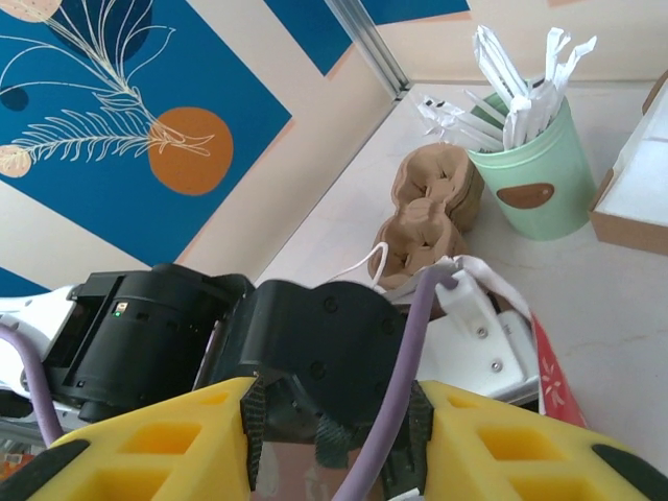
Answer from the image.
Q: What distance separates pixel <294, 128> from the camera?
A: 85.8 centimeters
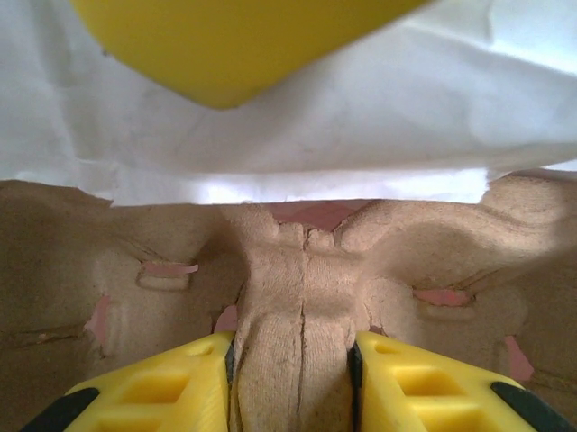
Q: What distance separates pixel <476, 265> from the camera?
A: 9.5 centimeters
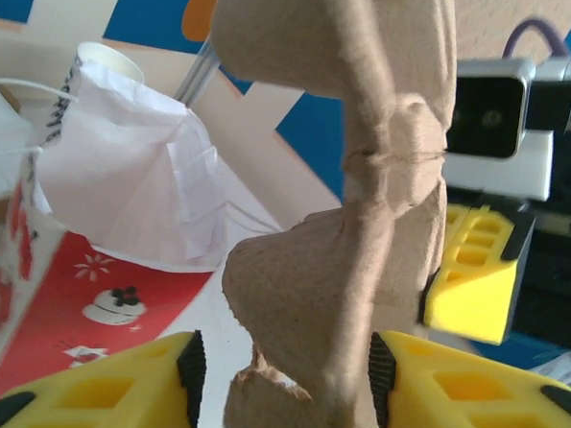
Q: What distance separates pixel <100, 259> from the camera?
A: 23.3 centimeters
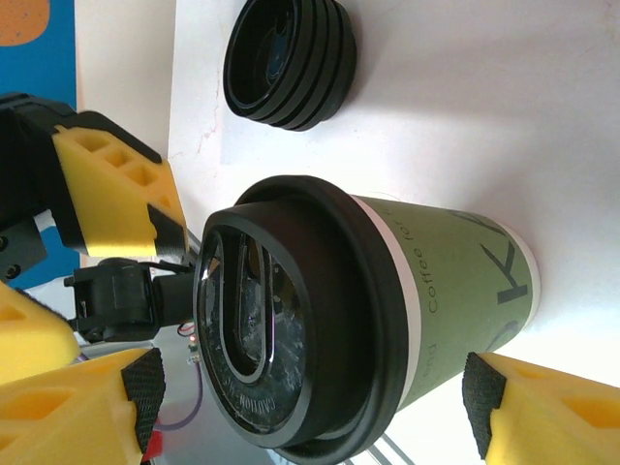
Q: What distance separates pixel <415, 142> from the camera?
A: 21.5 centimeters
